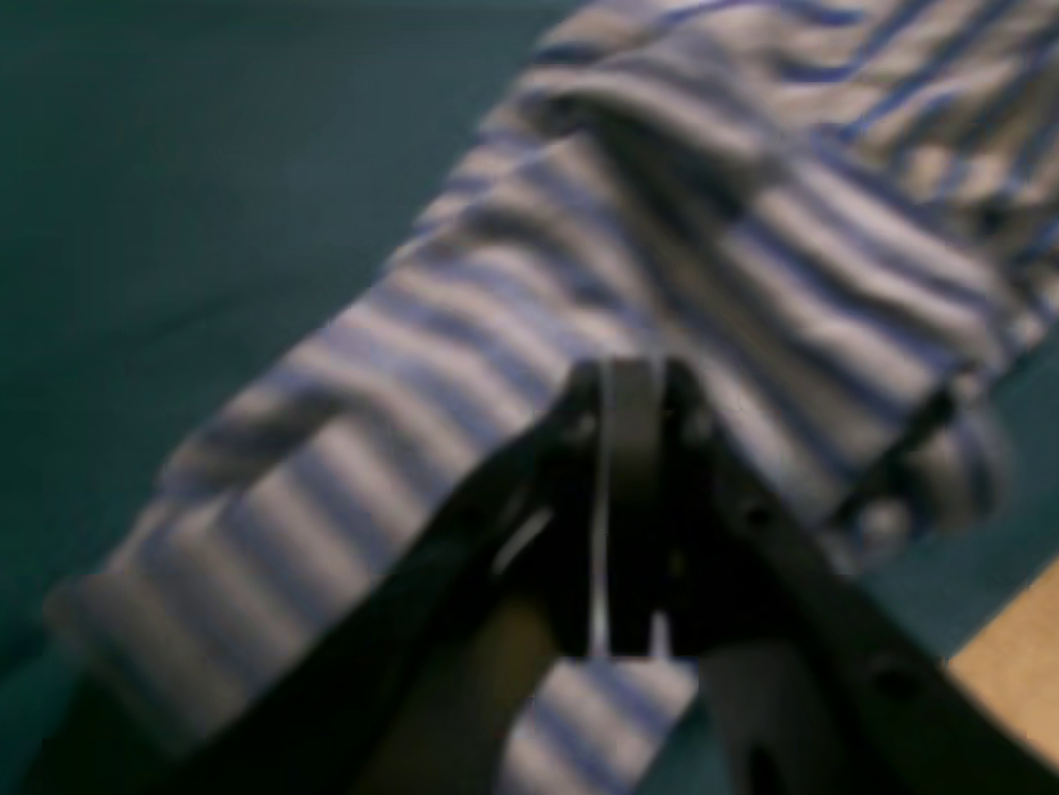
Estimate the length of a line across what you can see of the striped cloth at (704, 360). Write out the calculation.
Real size ≈ 17.2 cm
Endpoints: (469, 151), (906, 540)
Size in pixels = √((906 - 469)² + (540 - 151)²) = 585 px
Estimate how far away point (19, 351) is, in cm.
19.2
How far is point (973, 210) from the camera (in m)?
0.228
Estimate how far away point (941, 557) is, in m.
0.225
